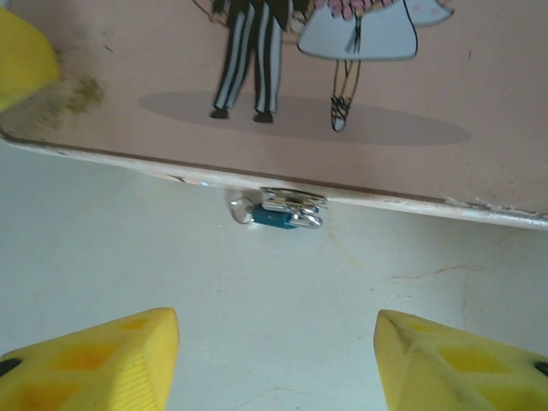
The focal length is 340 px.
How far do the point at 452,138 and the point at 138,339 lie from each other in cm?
10.0

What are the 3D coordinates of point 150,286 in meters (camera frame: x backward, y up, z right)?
(-0.207, -0.050, -0.075)

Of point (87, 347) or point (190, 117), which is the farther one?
point (190, 117)

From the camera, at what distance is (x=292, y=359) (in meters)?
0.19

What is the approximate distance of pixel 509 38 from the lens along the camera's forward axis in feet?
0.32

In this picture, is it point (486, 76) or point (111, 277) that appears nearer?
point (486, 76)

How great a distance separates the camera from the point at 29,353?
0.07 metres

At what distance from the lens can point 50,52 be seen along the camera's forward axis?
4.59 inches

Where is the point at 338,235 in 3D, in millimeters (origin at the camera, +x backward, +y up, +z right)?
(-185, -17, 36)

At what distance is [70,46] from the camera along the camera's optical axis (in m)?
0.12

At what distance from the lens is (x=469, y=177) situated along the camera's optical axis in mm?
98

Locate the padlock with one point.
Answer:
(282,208)

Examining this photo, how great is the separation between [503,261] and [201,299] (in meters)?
0.16

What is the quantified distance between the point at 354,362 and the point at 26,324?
0.706 feet

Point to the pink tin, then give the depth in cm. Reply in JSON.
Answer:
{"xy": [129, 77], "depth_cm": 11.9}

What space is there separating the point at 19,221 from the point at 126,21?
7.10 inches

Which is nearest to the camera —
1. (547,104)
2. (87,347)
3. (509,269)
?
(87,347)

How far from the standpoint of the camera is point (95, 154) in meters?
0.12

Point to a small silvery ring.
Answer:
(241, 208)

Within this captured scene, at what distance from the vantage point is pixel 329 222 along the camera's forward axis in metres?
0.19
